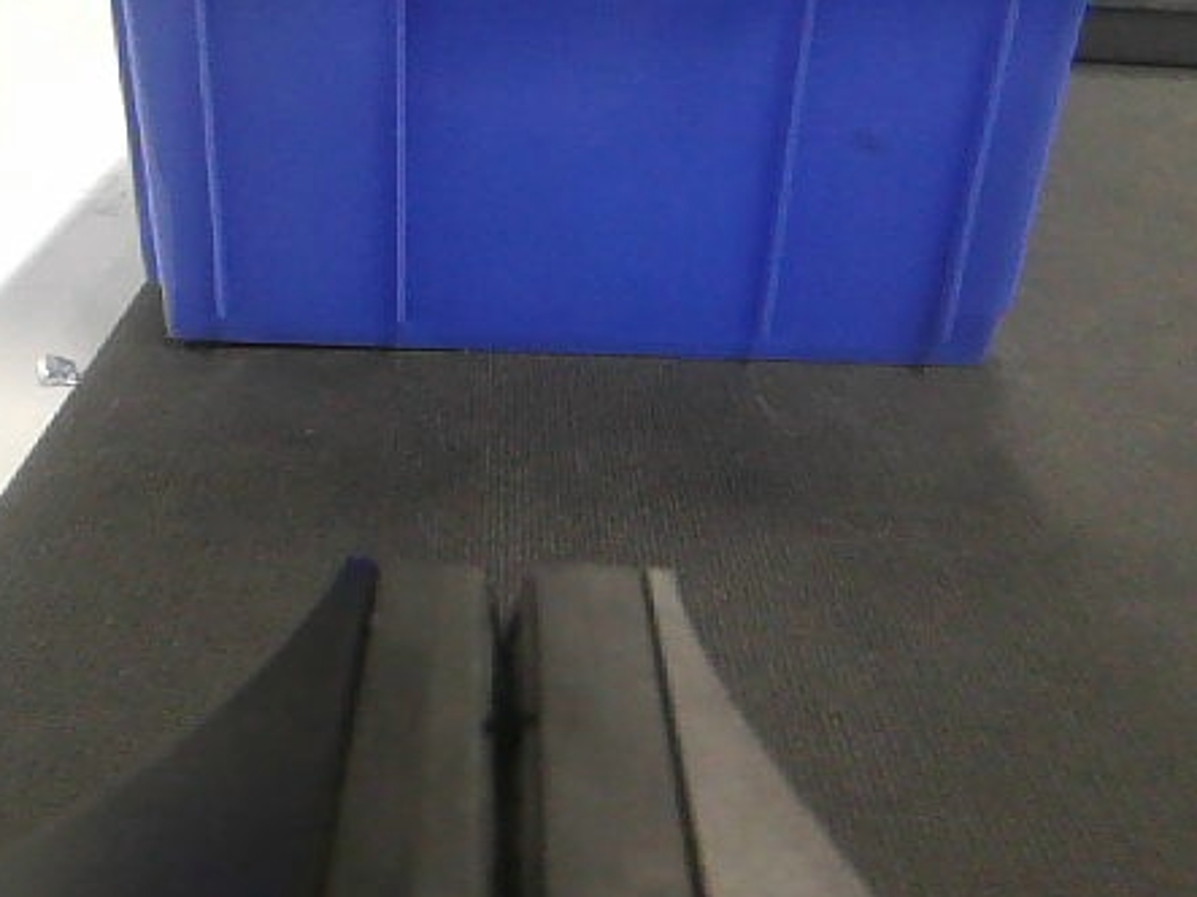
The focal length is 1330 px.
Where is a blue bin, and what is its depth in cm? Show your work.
Location: (603, 82)
Edges: (119, 64), (1064, 94)
Size in the image = sqrt((1064 - 119)^2 + (94 - 64)^2) = 945 px
Real size: about 32.4 cm
Distance from the camera = focal length * real size / size in the image = 1330 * 32.4 / 945 = 45.6 cm
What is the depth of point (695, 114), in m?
0.46
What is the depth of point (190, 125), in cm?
46.0
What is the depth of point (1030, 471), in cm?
43.8
